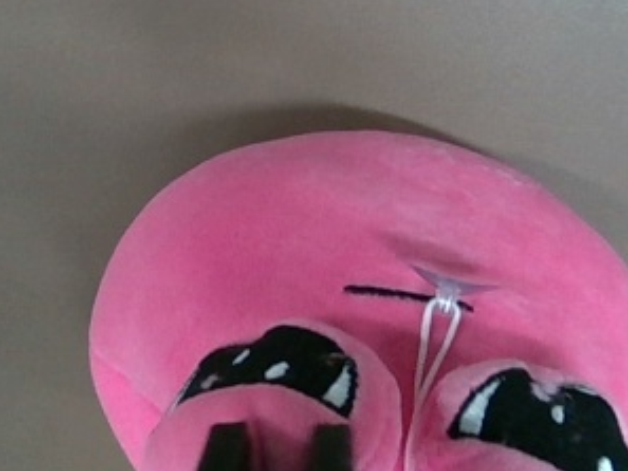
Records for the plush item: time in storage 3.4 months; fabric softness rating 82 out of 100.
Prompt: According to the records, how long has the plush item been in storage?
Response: 3.4 months

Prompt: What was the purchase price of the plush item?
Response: The photo cannot show its price.

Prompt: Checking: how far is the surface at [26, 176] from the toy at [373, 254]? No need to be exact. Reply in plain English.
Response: Close to 7 inches.

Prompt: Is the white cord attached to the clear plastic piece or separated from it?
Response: The white cord is attached to the clear plastic piece.

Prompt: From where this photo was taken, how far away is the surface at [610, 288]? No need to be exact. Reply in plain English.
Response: Roughly 11 inches.

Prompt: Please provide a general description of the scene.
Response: A large, rounded pink plush item lies against a plain greyish-brown surface. It bears black and white patches on two bulging parts and a short black line, near which a white cord hangs from a clear plastic piece. Two dark, blurred shapes appear at the bottom edge.

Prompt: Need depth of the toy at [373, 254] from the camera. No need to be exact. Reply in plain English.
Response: Looks like 9 inches.

